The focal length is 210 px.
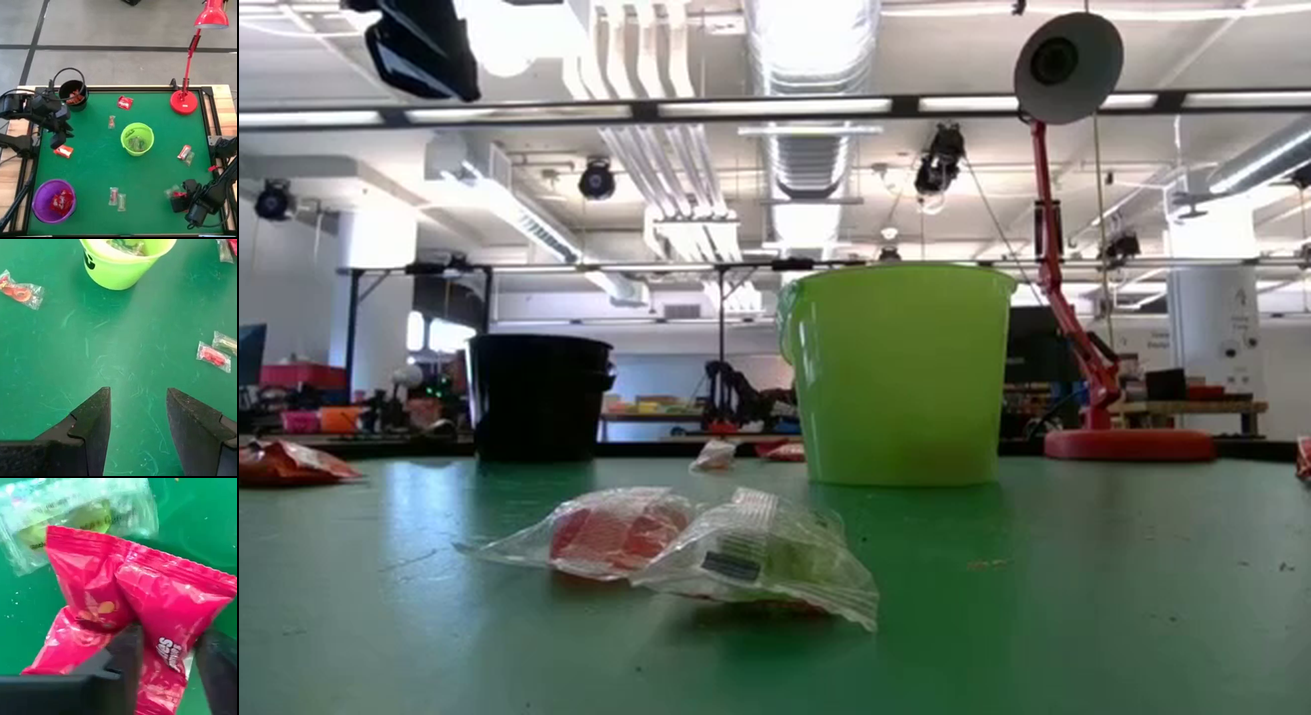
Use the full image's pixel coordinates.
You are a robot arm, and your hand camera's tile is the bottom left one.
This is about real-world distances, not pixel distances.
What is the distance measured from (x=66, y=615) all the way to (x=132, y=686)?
0.040m

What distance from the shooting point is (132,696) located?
0.078 m

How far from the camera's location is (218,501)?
7.5 cm

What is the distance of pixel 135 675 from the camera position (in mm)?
84

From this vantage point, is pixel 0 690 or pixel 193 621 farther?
pixel 193 621

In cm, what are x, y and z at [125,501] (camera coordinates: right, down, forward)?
(0.3, -3.7, 8.3)

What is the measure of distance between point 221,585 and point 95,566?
0.145 ft

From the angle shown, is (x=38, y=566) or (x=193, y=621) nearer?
(x=193, y=621)

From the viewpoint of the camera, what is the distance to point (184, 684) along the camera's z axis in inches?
3.48

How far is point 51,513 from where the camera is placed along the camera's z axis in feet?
0.307

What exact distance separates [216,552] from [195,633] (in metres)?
0.034

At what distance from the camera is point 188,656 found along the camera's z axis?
84 mm

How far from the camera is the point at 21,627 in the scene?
121mm

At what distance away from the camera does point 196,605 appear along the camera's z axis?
0.069 metres

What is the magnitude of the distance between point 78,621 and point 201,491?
70mm

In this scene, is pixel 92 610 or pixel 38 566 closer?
pixel 92 610

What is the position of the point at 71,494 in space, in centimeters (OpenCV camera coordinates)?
(-1.8, -4.1, 8.9)
